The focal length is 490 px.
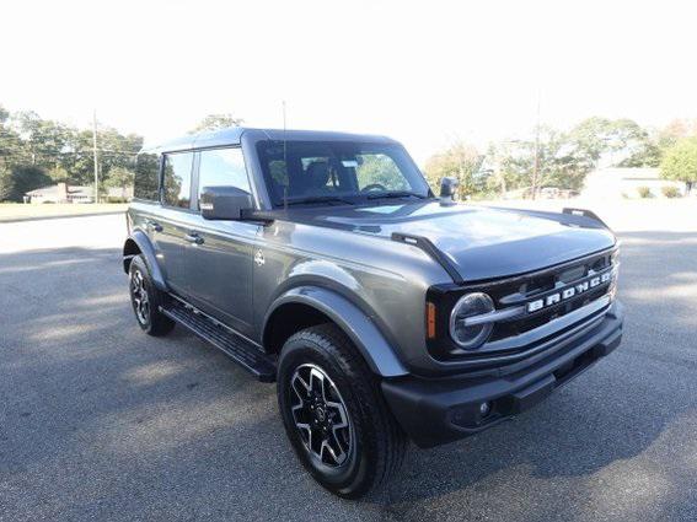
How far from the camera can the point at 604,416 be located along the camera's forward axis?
10.7ft

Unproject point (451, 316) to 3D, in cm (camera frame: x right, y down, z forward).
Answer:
(43, 23, 205)

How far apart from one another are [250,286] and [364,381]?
119 cm

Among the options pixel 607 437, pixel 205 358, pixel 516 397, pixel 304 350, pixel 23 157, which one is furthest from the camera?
pixel 23 157

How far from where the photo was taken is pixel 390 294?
2172 mm

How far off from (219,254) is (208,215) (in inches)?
22.9

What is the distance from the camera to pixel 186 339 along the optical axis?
16.3 feet

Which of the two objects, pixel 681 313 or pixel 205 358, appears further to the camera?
pixel 681 313

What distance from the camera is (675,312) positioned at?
560 cm

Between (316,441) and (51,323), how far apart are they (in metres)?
4.43

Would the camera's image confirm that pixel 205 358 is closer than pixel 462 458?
No

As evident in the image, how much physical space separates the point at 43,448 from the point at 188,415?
863mm

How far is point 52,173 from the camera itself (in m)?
68.4

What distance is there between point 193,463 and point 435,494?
1393 mm

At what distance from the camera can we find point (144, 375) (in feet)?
13.6

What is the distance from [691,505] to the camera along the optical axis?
241cm

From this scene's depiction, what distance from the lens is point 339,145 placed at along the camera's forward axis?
3.76 meters

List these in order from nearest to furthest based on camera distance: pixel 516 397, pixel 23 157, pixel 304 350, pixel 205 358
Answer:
pixel 516 397, pixel 304 350, pixel 205 358, pixel 23 157

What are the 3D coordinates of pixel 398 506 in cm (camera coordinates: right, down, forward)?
(25, 124, 246)

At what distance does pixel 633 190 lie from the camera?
162ft

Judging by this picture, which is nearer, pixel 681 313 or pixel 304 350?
pixel 304 350

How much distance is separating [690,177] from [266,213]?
60.2 m

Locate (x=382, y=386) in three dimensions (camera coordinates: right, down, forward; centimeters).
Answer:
(15, 56, 219)
